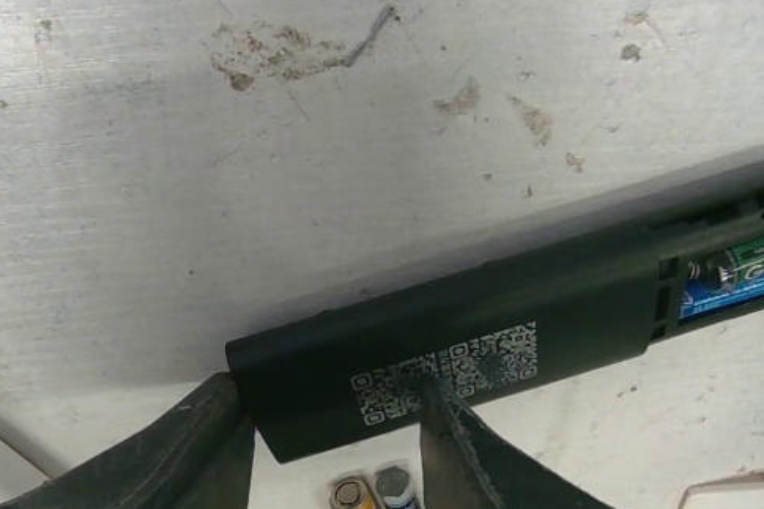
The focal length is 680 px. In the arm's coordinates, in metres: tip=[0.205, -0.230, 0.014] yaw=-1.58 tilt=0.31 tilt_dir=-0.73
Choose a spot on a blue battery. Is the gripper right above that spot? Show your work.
Blue battery: at (706, 300)
Going straight down, the gripper lands at: (333, 389)
Error right in the picture ≈ 0.082 m
Error up in the picture ≈ 0.016 m
Picture right, in the arm's axes = (cos(yaw), sin(yaw)) = (cos(-1.58), sin(-1.58)) = (-0.009, -1.000)
Picture up, in the arm's axes = (-sin(yaw), cos(yaw)) = (1.000, -0.009)
Move = error right × picture right + error up × picture up = 0.082 × (-0.009, -1.000) + 0.016 × (1.000, -0.009) = (0.015, -0.082) m
Target = tip + move = (0.205, -0.230) + (0.015, -0.082) = (0.220, -0.312) m
Distance to move = √(0.015² + (-0.082)²) = 0.083 m
Lined up (within 0.02 m)? 0.083 ≥ 0.02, so no
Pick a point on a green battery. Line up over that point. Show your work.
Green battery: at (734, 265)
Going straight down, the gripper lands at: (333, 389)
Error right in the picture ≈ 0.085 m
Error up in the picture ≈ 0.026 m
Picture right, in the arm's axes = (cos(yaw), sin(yaw)) = (cos(-1.58), sin(-1.58)) = (-0.009, -1.000)
Picture up, in the arm's axes = (-sin(yaw), cos(yaw)) = (1.000, -0.009)
Move = error right × picture right + error up × picture up = 0.085 × (-0.009, -1.000) + 0.026 × (1.000, -0.009) = (0.025, -0.085) m
Target = tip + move = (0.205, -0.230) + (0.025, -0.085) = (0.230, -0.315) m
Distance to move = √(0.025² + (-0.085)²) = 0.089 m
Lined up before moving (within 0.02 m)? 0.089 ≥ 0.02, so no
